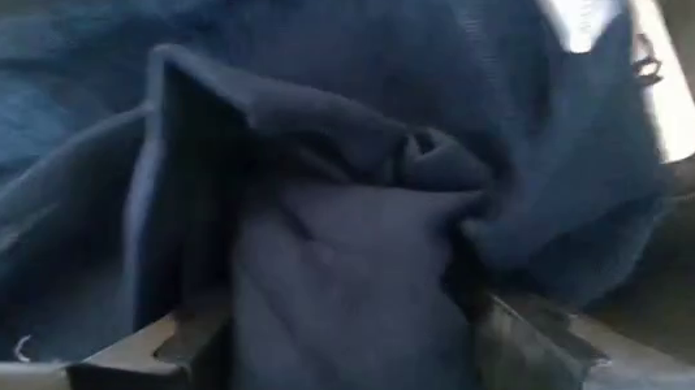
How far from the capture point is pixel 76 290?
11.5 cm

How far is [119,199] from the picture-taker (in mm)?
112

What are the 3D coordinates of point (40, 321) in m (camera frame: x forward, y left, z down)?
(0.115, 0.088, 0.037)

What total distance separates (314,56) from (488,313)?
0.253 ft

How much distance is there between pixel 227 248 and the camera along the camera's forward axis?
0.091 meters

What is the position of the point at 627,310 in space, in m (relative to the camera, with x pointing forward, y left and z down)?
(0.101, -0.065, 0.027)

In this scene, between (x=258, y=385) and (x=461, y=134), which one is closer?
(x=258, y=385)

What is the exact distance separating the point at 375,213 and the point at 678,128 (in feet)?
0.221

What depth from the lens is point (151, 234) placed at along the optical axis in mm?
79

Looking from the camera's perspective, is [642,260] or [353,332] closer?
[353,332]

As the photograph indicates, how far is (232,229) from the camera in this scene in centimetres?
9.1

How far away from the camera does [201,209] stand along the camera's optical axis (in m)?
0.088

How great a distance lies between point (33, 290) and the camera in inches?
4.47

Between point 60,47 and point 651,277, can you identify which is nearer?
point 651,277

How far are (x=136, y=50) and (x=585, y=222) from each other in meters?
0.127

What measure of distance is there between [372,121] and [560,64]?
3.9cm

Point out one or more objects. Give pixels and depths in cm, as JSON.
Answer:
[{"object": "dark navy towel", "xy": [424, 193], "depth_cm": 8.6}]

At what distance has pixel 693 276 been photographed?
96mm
